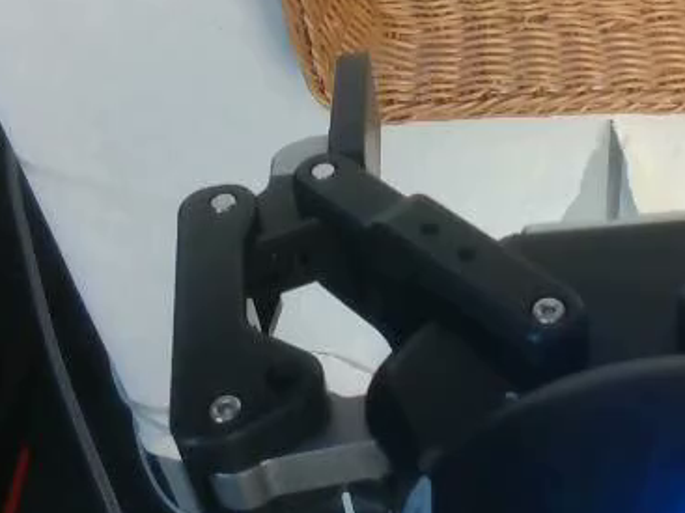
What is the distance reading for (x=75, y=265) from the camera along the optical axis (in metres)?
0.818

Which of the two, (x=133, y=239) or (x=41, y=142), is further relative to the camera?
(x=133, y=239)

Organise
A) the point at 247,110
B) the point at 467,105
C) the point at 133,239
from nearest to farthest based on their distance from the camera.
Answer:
the point at 467,105
the point at 247,110
the point at 133,239

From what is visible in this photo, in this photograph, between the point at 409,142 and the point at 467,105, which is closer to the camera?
the point at 467,105

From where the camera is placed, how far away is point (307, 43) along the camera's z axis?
1.895 feet

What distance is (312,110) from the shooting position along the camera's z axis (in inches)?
27.36

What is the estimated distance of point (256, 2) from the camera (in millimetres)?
638

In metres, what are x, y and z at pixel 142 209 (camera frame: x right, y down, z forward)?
(-0.133, -0.031, 0.772)

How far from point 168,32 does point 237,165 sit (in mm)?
107

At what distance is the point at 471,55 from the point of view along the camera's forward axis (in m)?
0.614

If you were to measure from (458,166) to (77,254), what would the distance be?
277 mm

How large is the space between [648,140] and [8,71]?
0.387m

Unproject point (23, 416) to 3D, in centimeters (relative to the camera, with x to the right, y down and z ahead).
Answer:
(-32.8, 16.5, 122.3)

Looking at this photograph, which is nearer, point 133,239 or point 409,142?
point 409,142

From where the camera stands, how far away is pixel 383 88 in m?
0.616

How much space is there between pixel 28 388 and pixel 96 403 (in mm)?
137

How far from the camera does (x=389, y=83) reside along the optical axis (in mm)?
619

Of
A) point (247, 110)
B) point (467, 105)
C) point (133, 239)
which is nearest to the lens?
point (467, 105)

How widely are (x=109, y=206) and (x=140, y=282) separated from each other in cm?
7.8

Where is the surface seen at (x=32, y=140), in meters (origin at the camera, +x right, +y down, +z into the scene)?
(-0.193, -0.073, 0.733)

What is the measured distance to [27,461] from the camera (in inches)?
47.19

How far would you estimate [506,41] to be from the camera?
61.2 cm

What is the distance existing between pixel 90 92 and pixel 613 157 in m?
0.323
